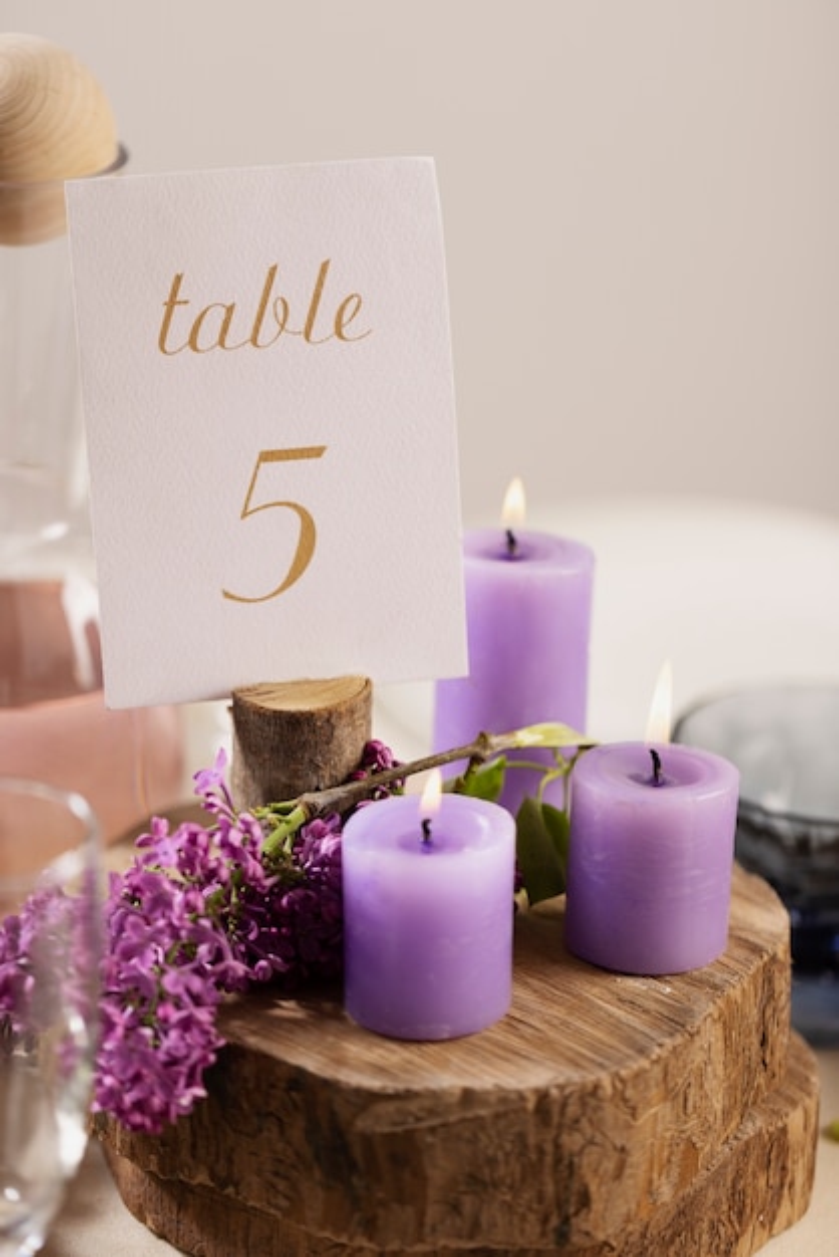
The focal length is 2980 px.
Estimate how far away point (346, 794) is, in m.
0.838
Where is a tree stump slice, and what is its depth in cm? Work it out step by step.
Location: (298, 737)
Opposite edges: (231, 776), (372, 691)
Apparent span = √((372 - 231)² + (776 - 691)²) = 165 px
True span ≈ 4.7 cm
Depth = focal length × true span / apparent span = 2980 × 4.7 / 165 = 84.9 cm
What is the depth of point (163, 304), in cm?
82.8
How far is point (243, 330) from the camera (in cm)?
83.7
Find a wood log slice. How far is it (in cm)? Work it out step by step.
Location: (498, 1117)
Opposite edges: (119, 1177), (811, 1069)
Apparent span = √((811 - 119)² + (1177 - 1069)²) = 700 px
True span ≈ 18.6 cm
Depth = focal length × true span / apparent span = 2980 × 18.6 / 700 = 79.2 cm
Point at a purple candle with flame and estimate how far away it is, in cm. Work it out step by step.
Location: (518, 641)
Opposite edges: (502, 802), (518, 480)
Apparent span = √((518 - 502)² + (802 - 480)²) = 322 px
True span ≈ 9.9 cm
Depth = focal length × true span / apparent span = 2980 × 9.9 / 322 = 91.6 cm
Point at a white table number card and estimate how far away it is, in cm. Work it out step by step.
Location: (267, 424)
Opposite edges: (255, 171), (284, 677)
Apparent span = √((284 - 255)² + (677 - 171)²) = 507 px
True span ≈ 14.3 cm
Depth = focal length × true span / apparent span = 2980 × 14.3 / 507 = 84.1 cm
